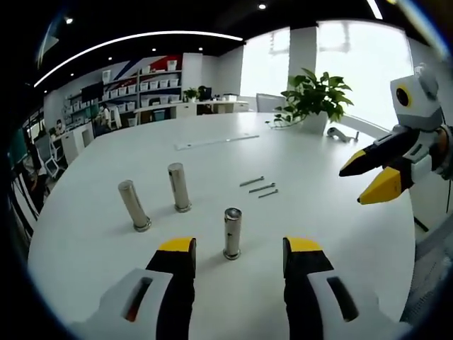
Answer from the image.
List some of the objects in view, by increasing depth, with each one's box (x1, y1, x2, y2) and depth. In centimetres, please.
metal cylindrical pin: [223, 208, 242, 260], 11.1 cm
metal cylindrical pin: [118, 180, 151, 232], 15.3 cm
metal cylindrical pin: [168, 163, 191, 212], 19.1 cm
green potted plant: [274, 68, 353, 134], 62.6 cm
gray office chair: [256, 94, 285, 113], 154.5 cm
green potted plant: [183, 88, 199, 102], 283.4 cm
white storage bin: [127, 84, 137, 94], 331.3 cm
white storage bin: [140, 82, 149, 91], 348.3 cm
white storage bin: [149, 81, 159, 90], 362.6 cm
white storage bin: [167, 60, 177, 71], 367.1 cm
white storage bin: [159, 79, 168, 88], 377.4 cm
white storage bin: [159, 96, 169, 104], 405.3 cm

